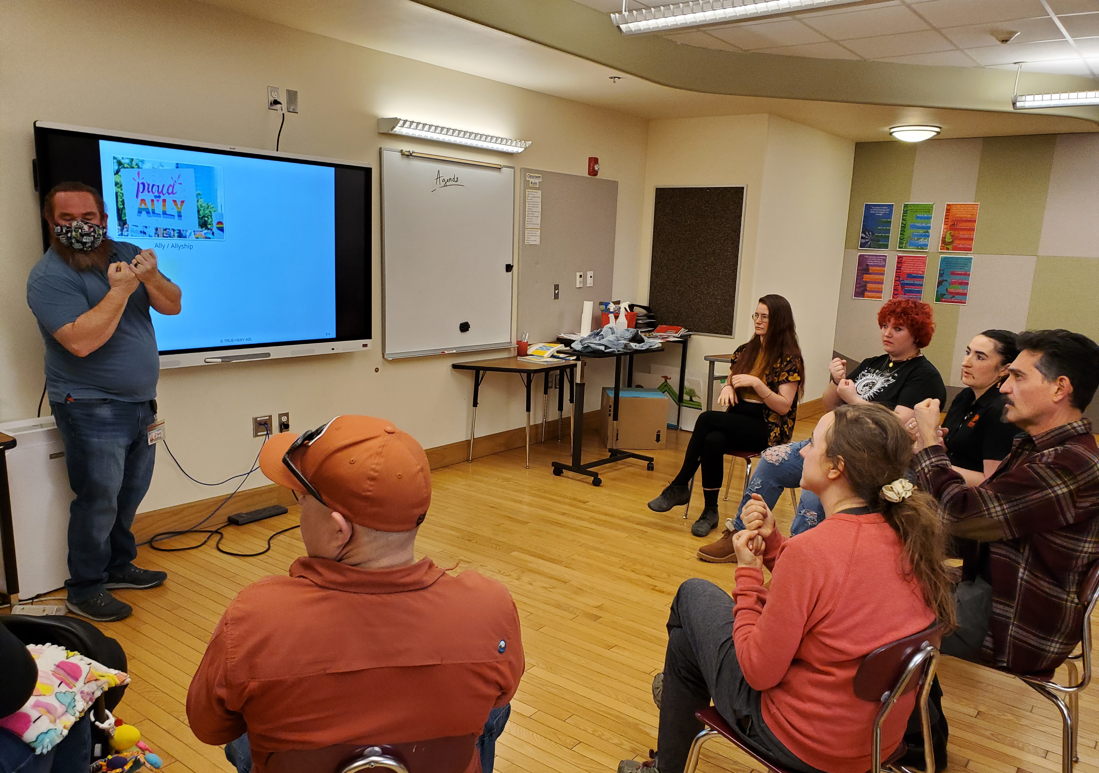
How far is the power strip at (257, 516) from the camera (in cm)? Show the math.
Opposite edges: (227, 521), (287, 508)
Physical size ≈ 31.4 cm
Apparent size = √((287 − 227)² + (521 − 508)²) = 61 px
Focal length ≈ 760 px
Depth = focal length × physical size / apparent size = 760 × 31.4 / 61 = 391.2 cm
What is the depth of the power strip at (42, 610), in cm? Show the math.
Opposite edges: (11, 610), (66, 609)
Physical size ≈ 18.9 cm
Apparent size = √((66 − 11)² + (610 − 609)²) = 55 px
Depth = focal length × physical size / apparent size = 760 × 18.9 / 55 = 261.2 cm
